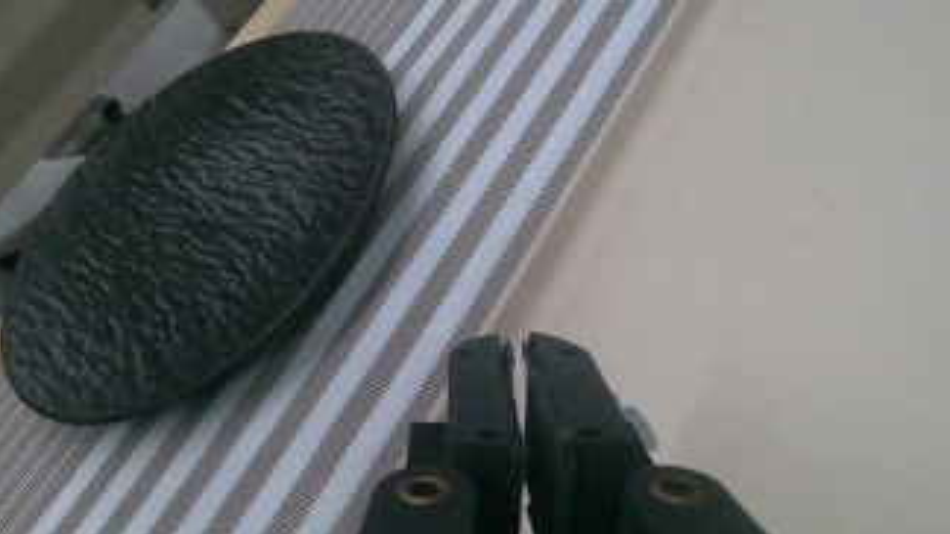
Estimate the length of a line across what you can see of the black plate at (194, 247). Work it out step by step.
Real size ~ 19.9 cm
Edges: (13, 384), (388, 77)
Size in pixels = sqrt((388 - 13)**2 + (384 - 77)**2) = 485 px
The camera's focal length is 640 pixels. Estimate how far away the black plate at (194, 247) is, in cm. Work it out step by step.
Depth = focal length * real size / size in pixels = 640 * 19.9 / 485 = 26.3 cm
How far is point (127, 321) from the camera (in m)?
0.27
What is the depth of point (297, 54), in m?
0.30
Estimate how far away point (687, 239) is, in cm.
19.1
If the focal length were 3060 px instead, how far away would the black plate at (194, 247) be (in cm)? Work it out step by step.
Depth = focal length * real size / size in pixels = 3060 * 19.9 / 485 = 125.6 cm
